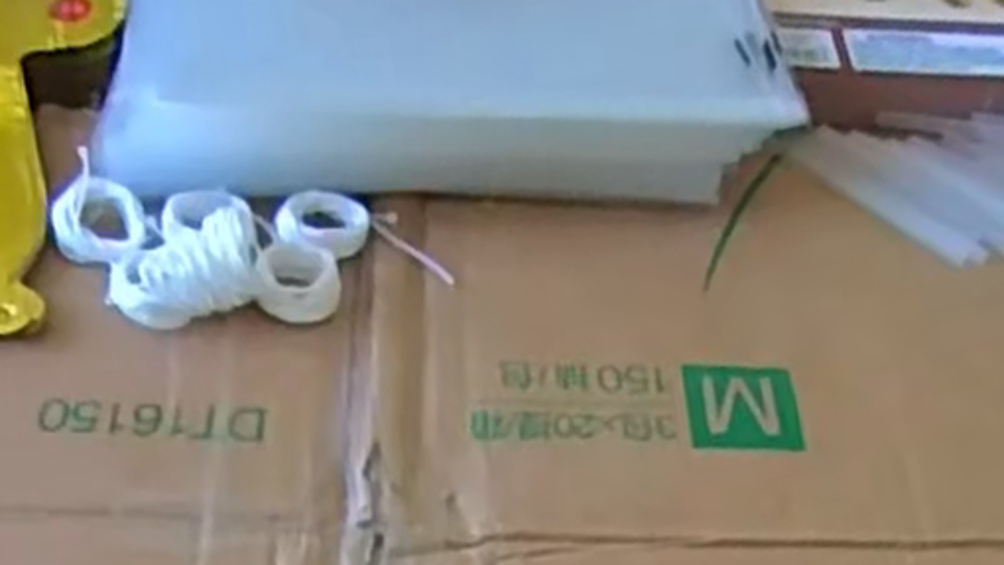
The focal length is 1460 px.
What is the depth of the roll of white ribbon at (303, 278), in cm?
44.7
